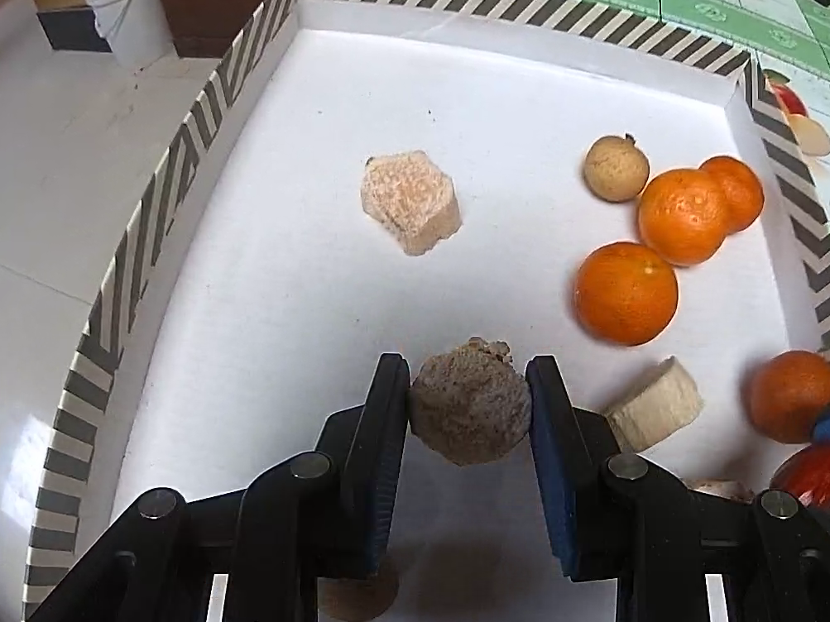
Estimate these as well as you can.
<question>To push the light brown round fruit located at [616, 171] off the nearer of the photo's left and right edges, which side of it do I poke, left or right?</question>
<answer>left</answer>
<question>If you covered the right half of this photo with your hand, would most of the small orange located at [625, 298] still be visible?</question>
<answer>no</answer>
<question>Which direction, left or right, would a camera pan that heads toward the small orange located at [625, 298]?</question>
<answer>right</answer>
